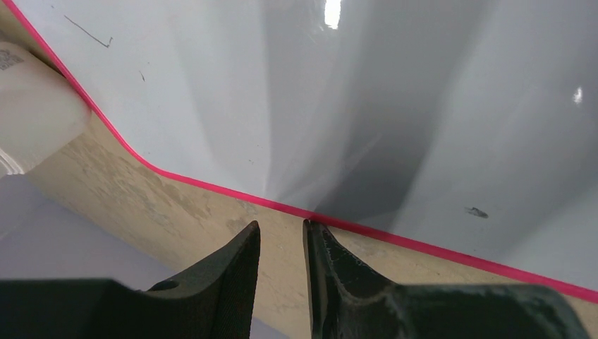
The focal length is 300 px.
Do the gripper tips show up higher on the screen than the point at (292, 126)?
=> no
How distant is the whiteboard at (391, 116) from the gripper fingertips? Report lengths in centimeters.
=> 8.2 centimetres
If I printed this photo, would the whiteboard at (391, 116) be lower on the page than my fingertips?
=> no
